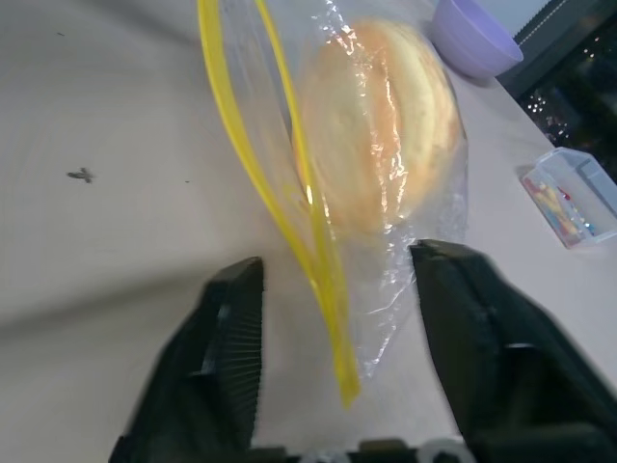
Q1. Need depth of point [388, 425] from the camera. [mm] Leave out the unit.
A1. 144

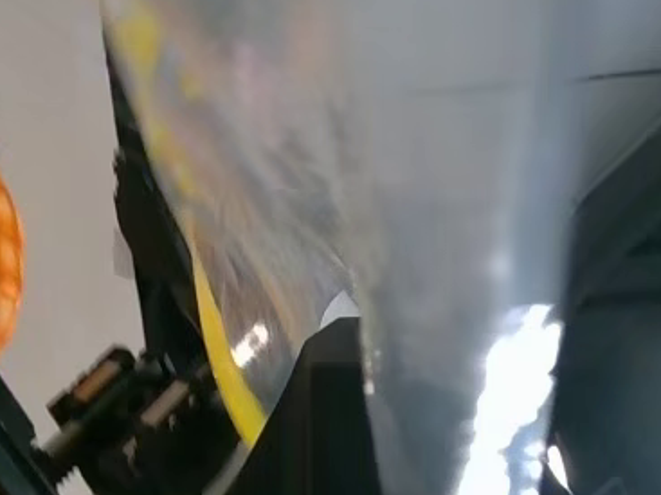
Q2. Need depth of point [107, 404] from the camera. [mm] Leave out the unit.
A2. 249

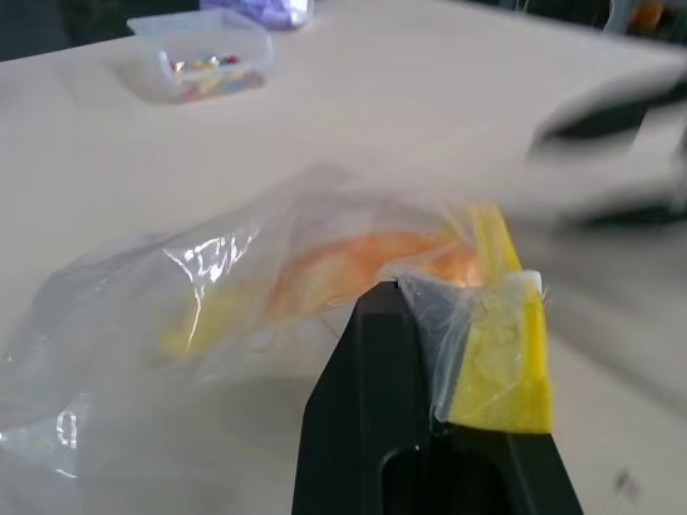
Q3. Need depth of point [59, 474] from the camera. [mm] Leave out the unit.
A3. 165

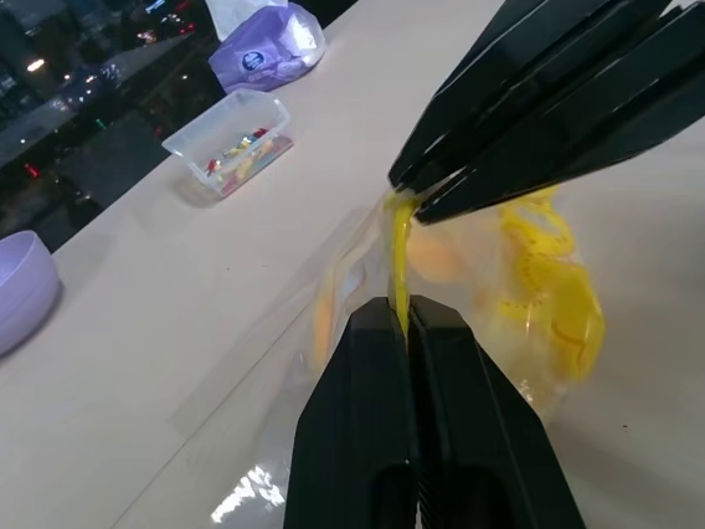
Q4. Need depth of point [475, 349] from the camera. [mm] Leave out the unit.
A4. 73

